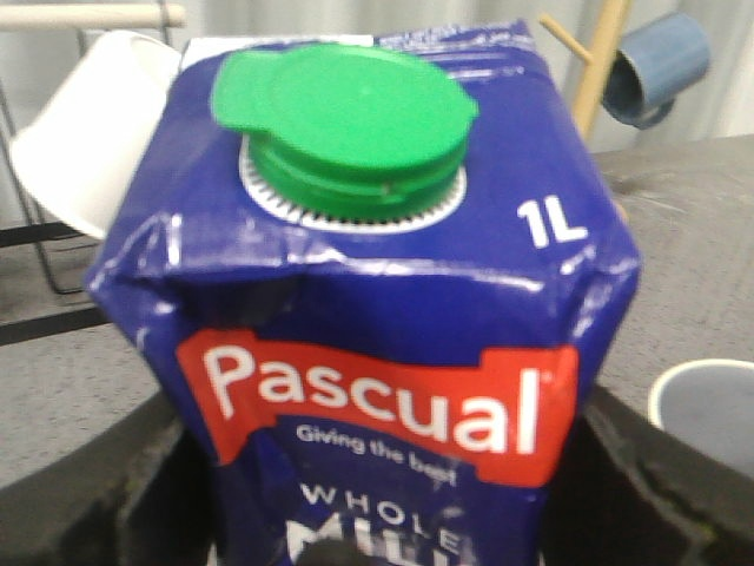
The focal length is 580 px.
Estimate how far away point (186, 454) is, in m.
0.084
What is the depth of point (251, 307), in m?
0.064
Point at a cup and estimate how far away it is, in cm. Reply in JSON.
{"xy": [74, 159], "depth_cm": 30.1}
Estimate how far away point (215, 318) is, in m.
0.065
